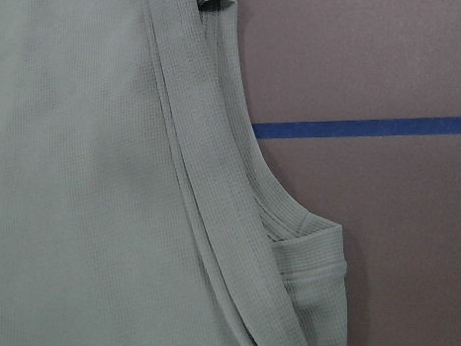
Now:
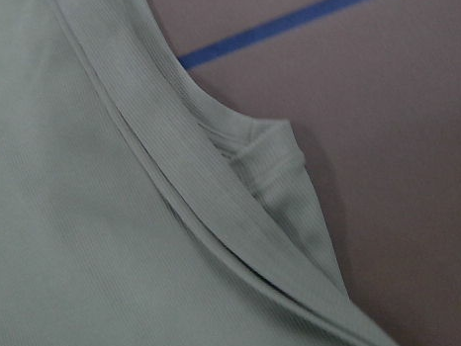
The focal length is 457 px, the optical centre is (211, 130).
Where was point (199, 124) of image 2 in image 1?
[254, 197]
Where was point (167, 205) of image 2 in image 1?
[200, 264]
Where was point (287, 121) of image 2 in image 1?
[341, 226]
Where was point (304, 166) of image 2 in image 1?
[343, 278]
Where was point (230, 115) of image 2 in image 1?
[287, 199]
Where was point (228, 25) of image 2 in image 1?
[311, 111]
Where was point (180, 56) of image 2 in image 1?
[256, 124]
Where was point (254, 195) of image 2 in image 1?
[287, 288]
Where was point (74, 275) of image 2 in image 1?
[92, 296]
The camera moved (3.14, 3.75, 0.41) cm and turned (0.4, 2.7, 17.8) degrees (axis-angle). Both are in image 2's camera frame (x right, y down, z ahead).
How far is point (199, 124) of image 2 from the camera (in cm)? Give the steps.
Match in image 1: (254, 197)
Lens distortion: small
Without the rotation = (254, 197) rotated by (-0.4, -2.7, -17.8) degrees = (252, 187)
Parallax in y = 187 - 124 = 63 px
Pixels from centre = 187 - 130 = 57 px
Depth = (focal length * move down - pixels from centre * move ahead) / parallax = (457 * 3.75 - 57 * 0.41) / 63 = (1713.75 - 23.37) / 63 = 1690.38 / 63 = 26.8 cm
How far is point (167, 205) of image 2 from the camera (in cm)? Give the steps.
Match in image 1: (200, 264)
Lens distortion: small
Without the rotation = (200, 264) rotated by (-0.4, -2.7, -17.8) degrees = (221, 268)
Parallax in y = 268 - 205 = 63 px
Pixels from centre = 268 - 130 = 138 px
Depth = (focal length * move down - pixels from centre * move ahead) / parallax = (457 * 3.75 - 138 * 0.41) / 63 = (1713.75 - 56.58) / 63 = 1657.17 / 63 = 26.3 cm
